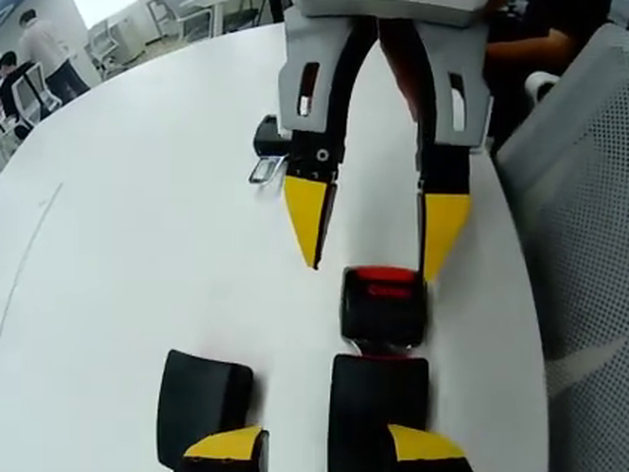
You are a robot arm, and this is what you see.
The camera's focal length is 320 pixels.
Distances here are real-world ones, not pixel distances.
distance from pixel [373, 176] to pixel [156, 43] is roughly 4253 millimetres
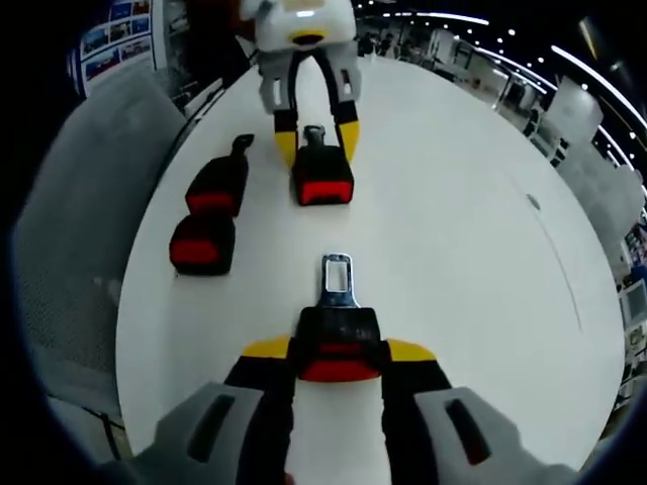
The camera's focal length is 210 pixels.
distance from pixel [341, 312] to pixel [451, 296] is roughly 99 millimetres
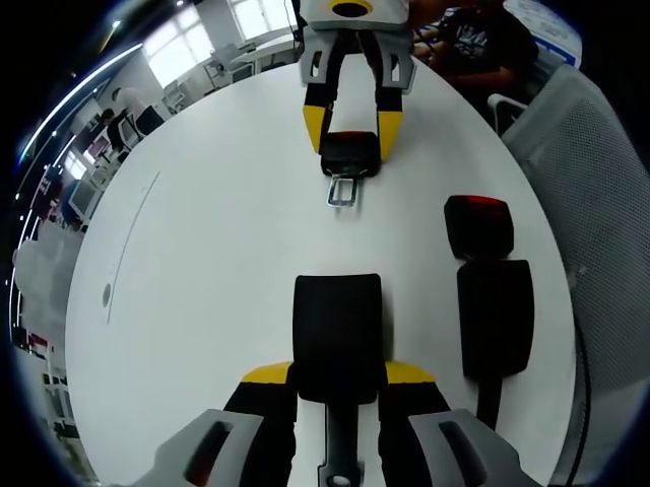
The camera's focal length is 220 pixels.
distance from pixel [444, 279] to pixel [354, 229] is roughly 78 millimetres
